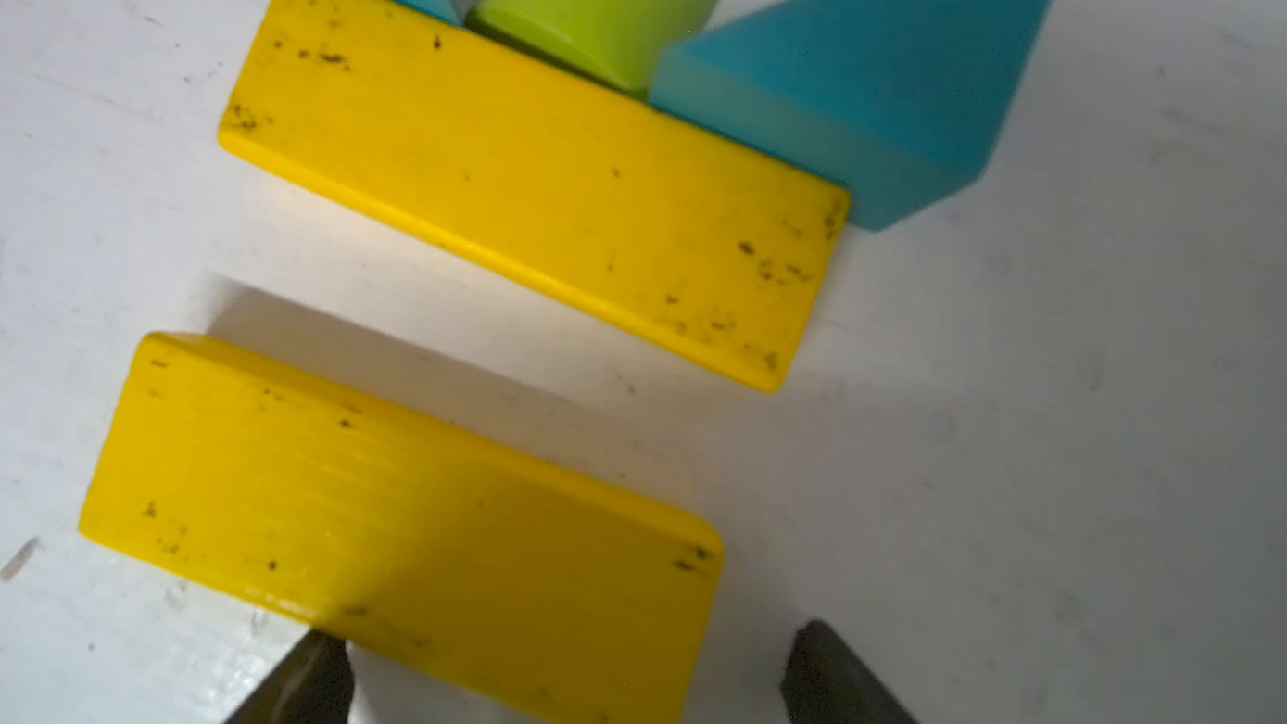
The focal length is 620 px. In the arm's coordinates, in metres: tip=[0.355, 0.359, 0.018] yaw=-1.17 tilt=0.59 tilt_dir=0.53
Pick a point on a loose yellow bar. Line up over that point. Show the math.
Loose yellow bar: pixel (397, 520)
Spot straight below the gripper: (571, 659)
Offset right in the image ≈ -0.025 m
Offset up in the image ≈ 0.020 m
Image right, in the arm's axes = (cos(yaw), sin(yaw)) = (cos(-1.17), sin(-1.17)) = (0.390, -0.921)
Image up, in the arm's axes = (-sin(yaw), cos(yaw)) = (0.921, 0.390)
Move = offset right × image right + offset up × image up = -0.025 × (0.390, -0.921) + 0.020 × (0.921, 0.390) = (0.009, 0.031) m
New position = tip + move = (0.355, 0.359) + (0.009, 0.031) = (0.364, 0.390) m
Length of the move = √(0.009² + 0.031²) = 0.032 m
Already lined up (within 0.02 m)? 0.032 ≥ 0.02, so no
